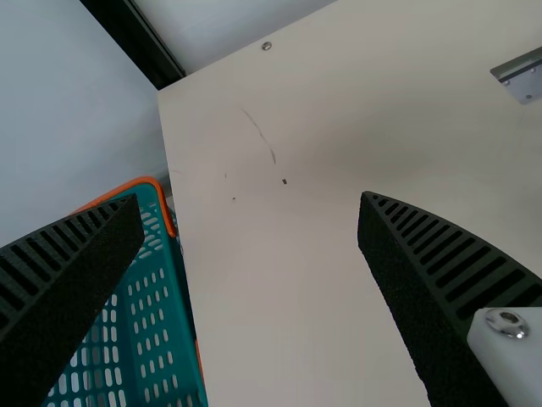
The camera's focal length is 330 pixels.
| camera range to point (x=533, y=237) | 26 cm |
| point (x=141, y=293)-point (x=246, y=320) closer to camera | point (x=246, y=320) |
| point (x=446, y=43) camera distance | 35 cm |
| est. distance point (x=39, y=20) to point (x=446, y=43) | 47 cm |
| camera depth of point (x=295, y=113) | 38 cm |
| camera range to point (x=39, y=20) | 39 cm |
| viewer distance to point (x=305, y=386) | 27 cm |
